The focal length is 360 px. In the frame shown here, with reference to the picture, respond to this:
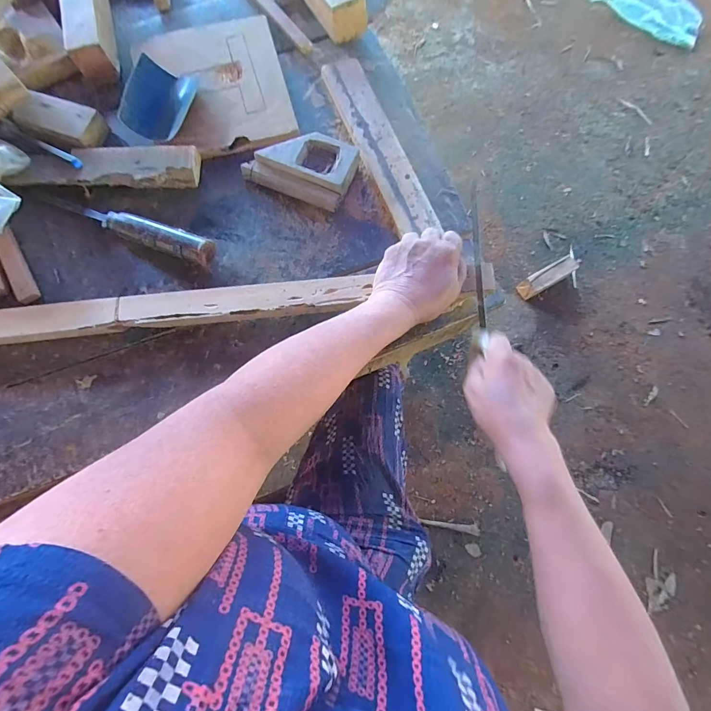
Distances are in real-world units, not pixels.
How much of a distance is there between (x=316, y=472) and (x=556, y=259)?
3.831 feet

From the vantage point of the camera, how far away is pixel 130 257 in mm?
423

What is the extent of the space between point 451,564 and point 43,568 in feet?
3.59

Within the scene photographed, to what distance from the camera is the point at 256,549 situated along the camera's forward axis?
21.6 centimetres

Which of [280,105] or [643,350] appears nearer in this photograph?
[280,105]

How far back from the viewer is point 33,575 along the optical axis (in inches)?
4.72

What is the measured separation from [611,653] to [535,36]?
2119 millimetres

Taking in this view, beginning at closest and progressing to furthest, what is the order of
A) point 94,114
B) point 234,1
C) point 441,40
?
1. point 94,114
2. point 234,1
3. point 441,40

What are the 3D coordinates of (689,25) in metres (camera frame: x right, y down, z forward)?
(1.401, -1.389, 1.587)

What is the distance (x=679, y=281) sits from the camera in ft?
4.10

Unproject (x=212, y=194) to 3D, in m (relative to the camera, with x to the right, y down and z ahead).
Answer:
(-0.179, -0.200, 0.456)

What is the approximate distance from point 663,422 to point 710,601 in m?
0.50

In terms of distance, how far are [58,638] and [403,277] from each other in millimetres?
342

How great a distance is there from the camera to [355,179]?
46.8 centimetres

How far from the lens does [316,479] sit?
474mm

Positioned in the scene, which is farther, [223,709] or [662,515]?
[662,515]

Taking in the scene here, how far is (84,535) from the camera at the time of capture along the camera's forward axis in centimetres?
13.6

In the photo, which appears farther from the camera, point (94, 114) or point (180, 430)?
point (94, 114)

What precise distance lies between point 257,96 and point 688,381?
145.9 centimetres

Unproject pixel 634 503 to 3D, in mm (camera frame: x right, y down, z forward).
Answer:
(816, 435, 1078)

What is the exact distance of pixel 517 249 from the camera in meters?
1.26

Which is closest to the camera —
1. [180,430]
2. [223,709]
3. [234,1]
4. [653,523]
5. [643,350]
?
[223,709]

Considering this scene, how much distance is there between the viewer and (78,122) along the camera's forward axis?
1.458 ft
